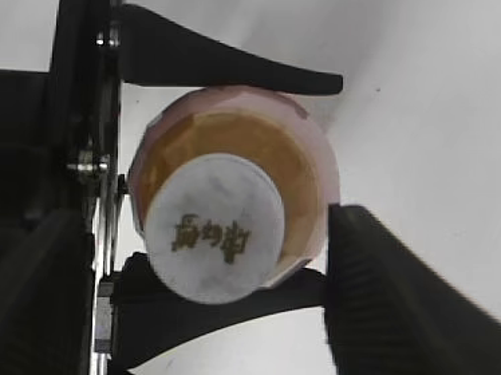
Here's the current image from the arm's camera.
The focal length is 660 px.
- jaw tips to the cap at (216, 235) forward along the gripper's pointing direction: 1 cm
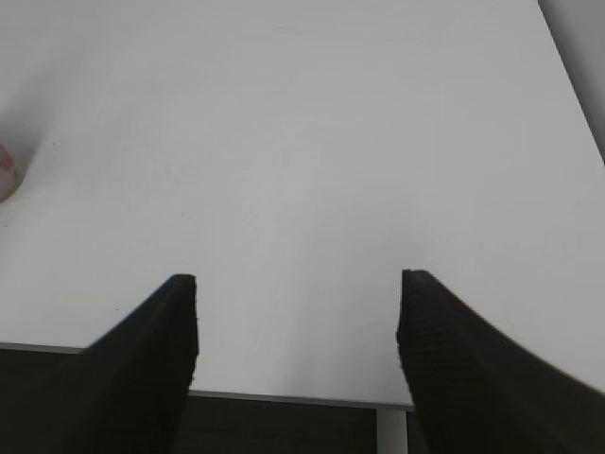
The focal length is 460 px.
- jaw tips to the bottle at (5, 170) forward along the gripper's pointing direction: 31 cm
